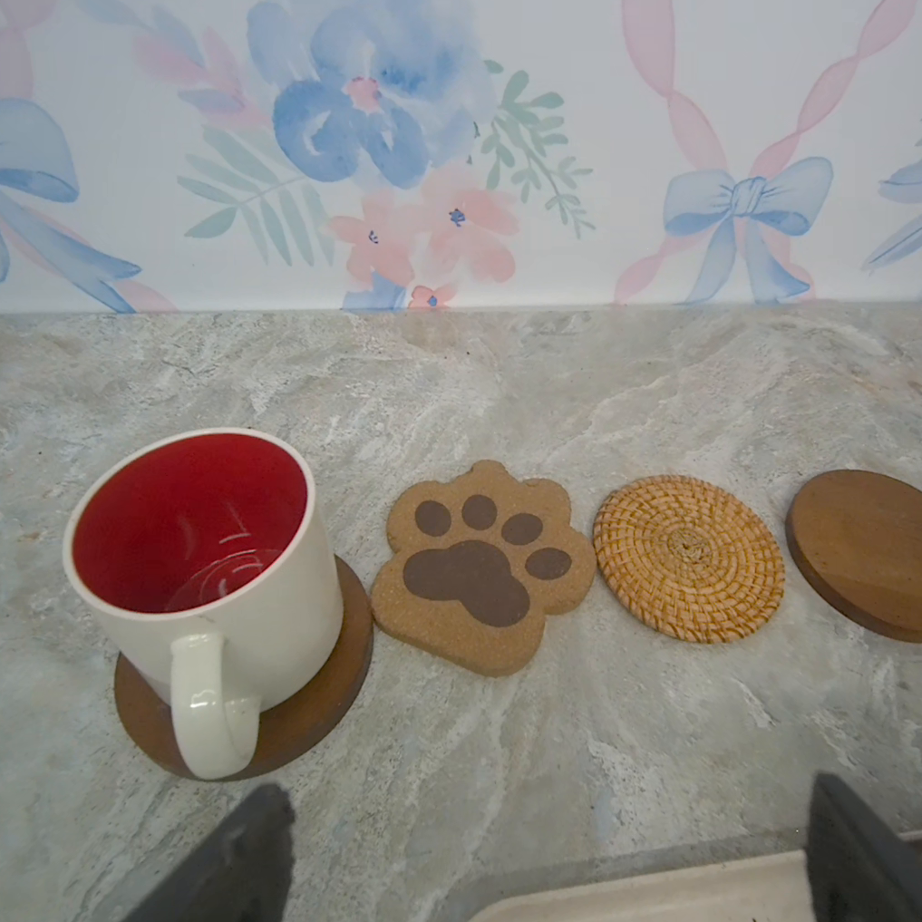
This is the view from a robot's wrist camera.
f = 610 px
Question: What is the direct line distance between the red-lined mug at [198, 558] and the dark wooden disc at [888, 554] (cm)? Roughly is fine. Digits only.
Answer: 35

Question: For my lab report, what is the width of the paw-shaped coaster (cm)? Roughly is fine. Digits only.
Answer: 11

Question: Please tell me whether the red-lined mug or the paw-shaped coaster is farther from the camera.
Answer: paw-shaped coaster

